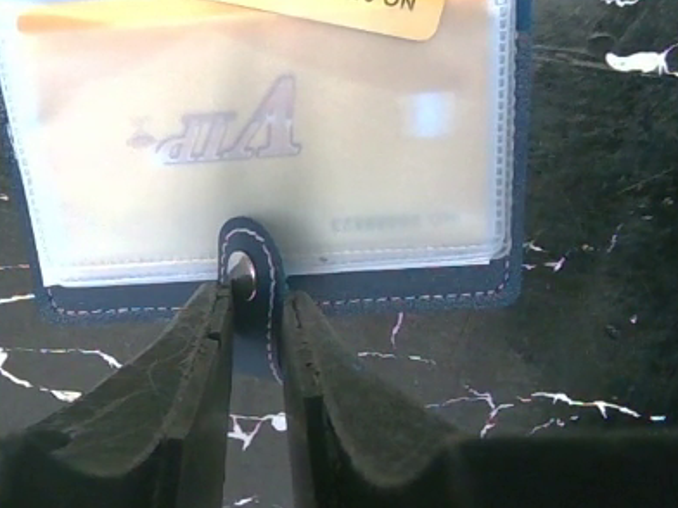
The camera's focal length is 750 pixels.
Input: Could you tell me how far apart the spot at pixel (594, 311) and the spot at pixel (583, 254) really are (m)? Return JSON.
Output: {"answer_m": 0.015}
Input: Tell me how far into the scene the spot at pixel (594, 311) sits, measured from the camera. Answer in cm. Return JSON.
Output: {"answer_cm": 17.3}
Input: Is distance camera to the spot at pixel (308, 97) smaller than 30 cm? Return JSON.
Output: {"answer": true}
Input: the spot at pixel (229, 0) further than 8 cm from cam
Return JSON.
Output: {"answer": true}
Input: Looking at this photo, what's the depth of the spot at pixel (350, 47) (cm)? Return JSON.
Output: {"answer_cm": 13.5}
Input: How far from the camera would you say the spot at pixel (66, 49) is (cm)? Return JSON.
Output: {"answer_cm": 13.4}
